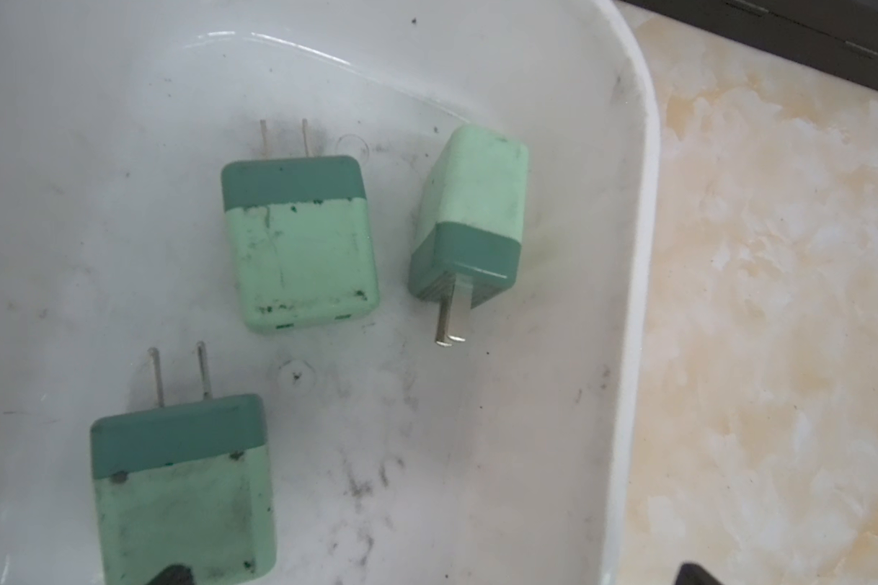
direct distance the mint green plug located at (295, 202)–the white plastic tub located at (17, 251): 3 in
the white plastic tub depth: 5 in
